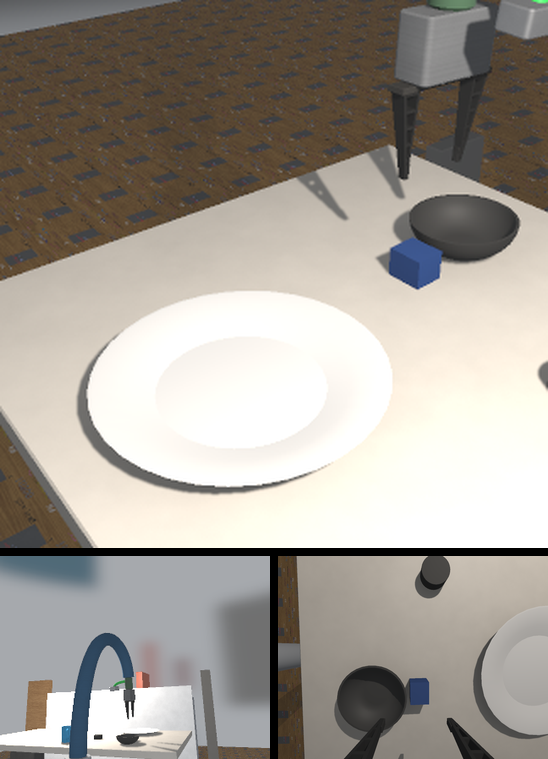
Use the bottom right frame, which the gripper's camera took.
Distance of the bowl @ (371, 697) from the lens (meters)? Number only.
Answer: 0.254
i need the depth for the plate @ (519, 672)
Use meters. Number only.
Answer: 0.269
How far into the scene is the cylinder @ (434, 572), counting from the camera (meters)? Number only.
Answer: 0.225
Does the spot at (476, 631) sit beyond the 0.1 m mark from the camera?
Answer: Yep.
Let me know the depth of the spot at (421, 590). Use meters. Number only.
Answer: 0.248
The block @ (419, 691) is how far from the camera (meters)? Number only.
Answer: 0.231
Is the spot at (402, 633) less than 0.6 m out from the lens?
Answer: Yep.
